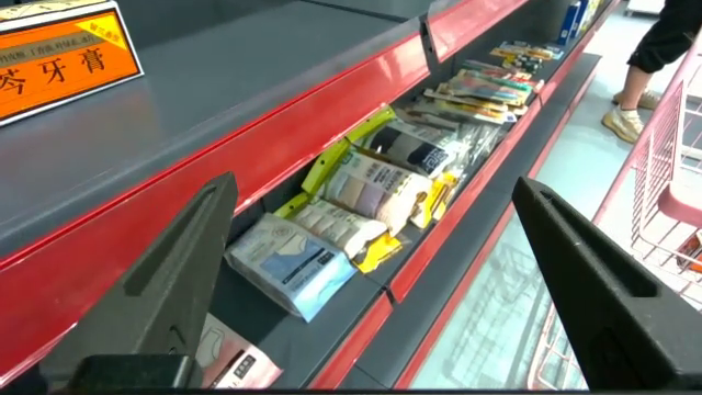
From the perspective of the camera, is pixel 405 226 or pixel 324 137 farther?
pixel 405 226

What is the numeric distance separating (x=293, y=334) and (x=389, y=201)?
0.949 feet

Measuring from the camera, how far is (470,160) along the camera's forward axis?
853 millimetres

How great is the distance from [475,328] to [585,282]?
3.700 feet

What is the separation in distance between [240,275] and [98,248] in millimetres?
488

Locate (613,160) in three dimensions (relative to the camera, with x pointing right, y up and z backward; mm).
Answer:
(1254, 202, -1717)

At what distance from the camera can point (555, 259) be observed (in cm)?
10.8

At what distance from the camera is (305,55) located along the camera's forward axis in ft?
0.874

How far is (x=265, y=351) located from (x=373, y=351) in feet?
1.511

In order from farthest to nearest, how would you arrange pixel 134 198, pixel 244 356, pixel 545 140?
pixel 545 140
pixel 244 356
pixel 134 198

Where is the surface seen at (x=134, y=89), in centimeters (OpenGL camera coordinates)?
(-14.3, 7.5, -23.8)

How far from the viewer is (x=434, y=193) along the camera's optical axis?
71.3 cm

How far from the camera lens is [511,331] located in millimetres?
1106

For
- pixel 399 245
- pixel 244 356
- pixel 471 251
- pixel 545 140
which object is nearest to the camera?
pixel 244 356

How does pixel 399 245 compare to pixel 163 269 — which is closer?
pixel 163 269

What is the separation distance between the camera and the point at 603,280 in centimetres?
8.7

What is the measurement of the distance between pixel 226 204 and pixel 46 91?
0.173 metres

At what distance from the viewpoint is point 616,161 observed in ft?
5.606

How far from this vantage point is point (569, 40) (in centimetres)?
140.9

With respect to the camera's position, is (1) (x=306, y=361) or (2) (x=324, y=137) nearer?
(2) (x=324, y=137)

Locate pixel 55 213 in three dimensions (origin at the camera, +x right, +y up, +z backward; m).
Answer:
(-0.127, -0.004, -0.155)

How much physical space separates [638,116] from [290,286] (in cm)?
209.4

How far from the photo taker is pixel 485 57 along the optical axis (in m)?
1.323
